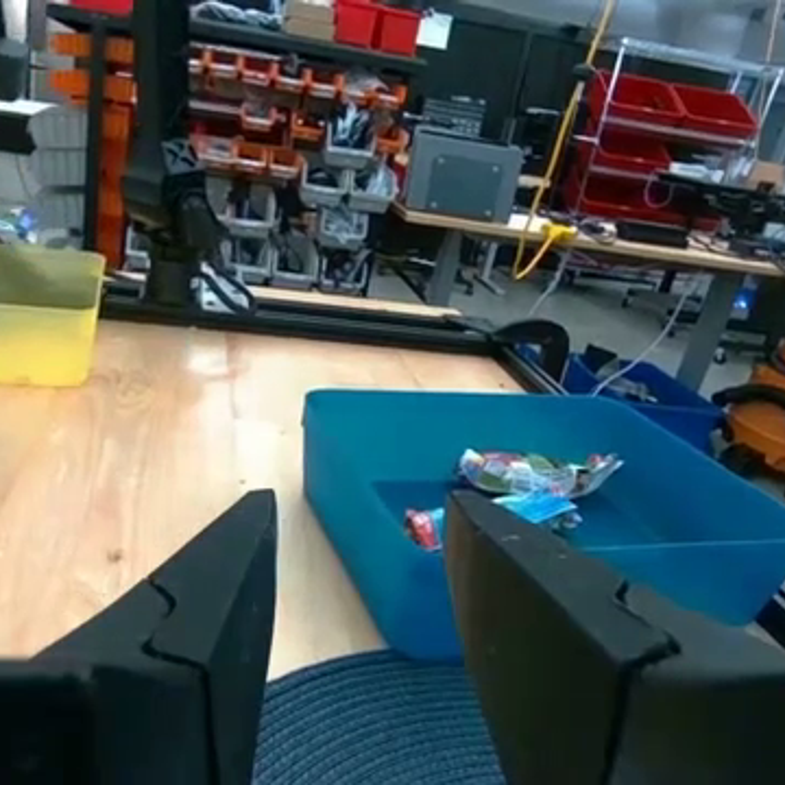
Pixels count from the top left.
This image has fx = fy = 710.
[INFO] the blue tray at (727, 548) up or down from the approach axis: down
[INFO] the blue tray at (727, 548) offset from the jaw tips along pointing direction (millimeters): 212
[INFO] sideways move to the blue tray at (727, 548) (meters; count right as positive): +0.209
